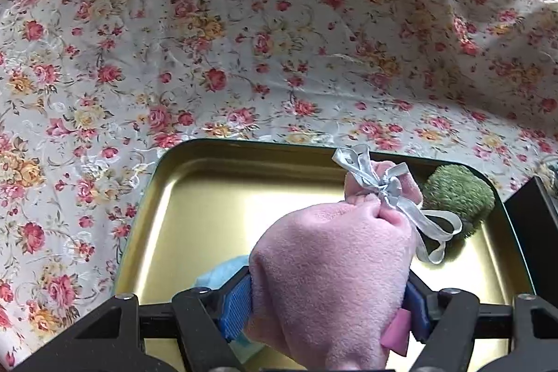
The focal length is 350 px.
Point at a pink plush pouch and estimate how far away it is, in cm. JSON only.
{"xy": [332, 262], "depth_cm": 11.5}
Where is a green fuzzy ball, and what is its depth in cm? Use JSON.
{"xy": [458, 194], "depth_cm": 26.5}
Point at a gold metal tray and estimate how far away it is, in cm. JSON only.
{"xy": [214, 197], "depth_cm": 28.4}
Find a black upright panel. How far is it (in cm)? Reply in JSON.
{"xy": [547, 243], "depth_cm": 23.8}
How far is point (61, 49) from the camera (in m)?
0.27
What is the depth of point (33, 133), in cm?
23.4
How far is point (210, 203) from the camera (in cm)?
28.0
